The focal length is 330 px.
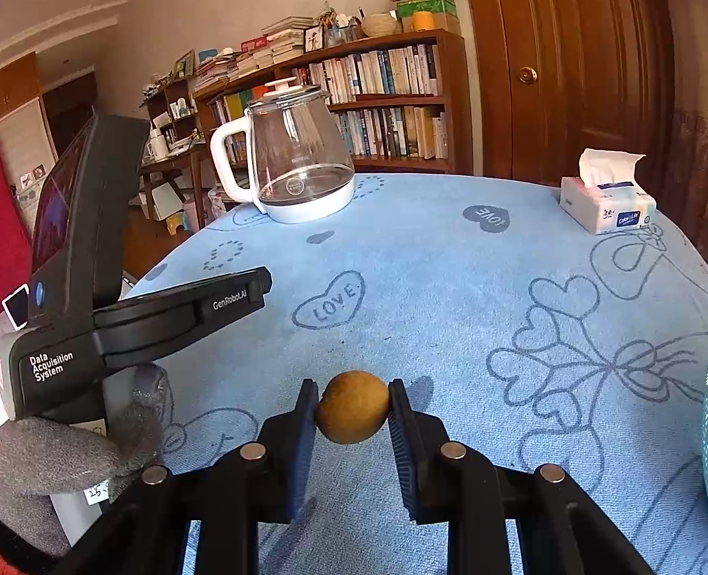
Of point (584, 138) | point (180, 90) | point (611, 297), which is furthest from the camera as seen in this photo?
point (180, 90)

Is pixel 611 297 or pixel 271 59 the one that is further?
pixel 271 59

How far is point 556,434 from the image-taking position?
0.165m

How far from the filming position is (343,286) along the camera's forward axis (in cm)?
32.2

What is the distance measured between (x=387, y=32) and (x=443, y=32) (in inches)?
8.90

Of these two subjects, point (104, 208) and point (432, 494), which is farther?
point (104, 208)

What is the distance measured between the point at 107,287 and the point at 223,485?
7.9cm

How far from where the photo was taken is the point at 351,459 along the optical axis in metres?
0.181

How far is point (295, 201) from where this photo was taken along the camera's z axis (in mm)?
438

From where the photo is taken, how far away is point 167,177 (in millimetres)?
2695

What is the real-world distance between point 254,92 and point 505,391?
6.281 feet

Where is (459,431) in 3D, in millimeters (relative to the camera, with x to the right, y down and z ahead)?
(67, 90, 185)

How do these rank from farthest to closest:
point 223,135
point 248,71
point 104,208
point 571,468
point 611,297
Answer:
point 248,71, point 223,135, point 611,297, point 571,468, point 104,208

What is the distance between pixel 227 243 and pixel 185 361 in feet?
0.691

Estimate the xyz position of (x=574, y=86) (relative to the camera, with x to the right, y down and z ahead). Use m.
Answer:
(0.821, -0.769, 0.846)

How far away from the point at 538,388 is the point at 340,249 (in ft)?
0.842

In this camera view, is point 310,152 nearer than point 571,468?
No

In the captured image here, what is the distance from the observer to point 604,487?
0.125m

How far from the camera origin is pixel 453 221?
0.394 meters

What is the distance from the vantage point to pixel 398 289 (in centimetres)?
30.5

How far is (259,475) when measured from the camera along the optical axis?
68mm

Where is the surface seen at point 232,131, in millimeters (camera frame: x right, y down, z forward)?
(-176, -230, 418)

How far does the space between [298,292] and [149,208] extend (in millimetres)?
3223
